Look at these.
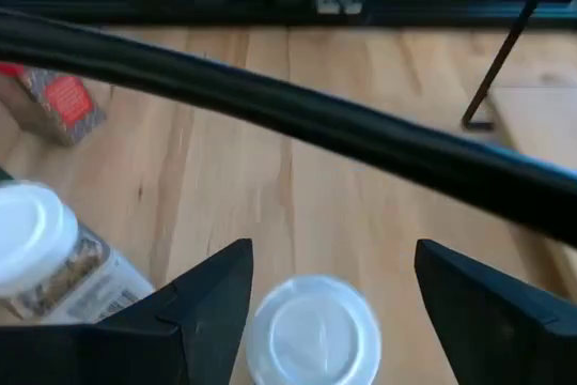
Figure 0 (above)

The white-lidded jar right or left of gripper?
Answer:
Left
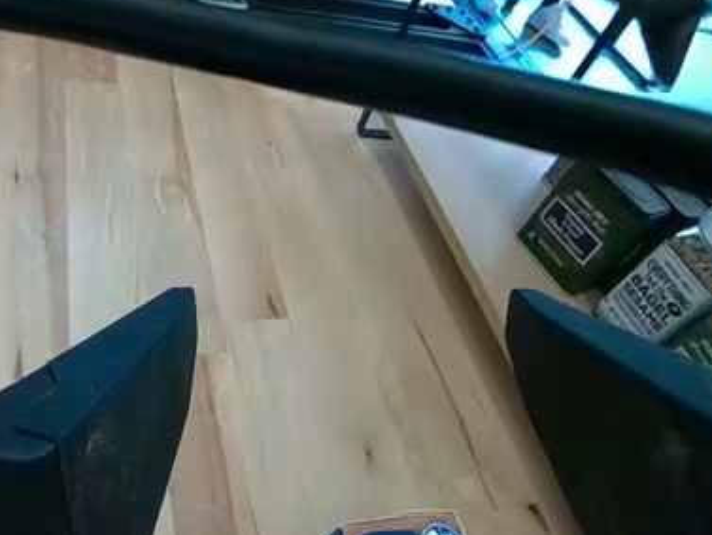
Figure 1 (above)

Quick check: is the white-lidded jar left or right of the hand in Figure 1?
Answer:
Right
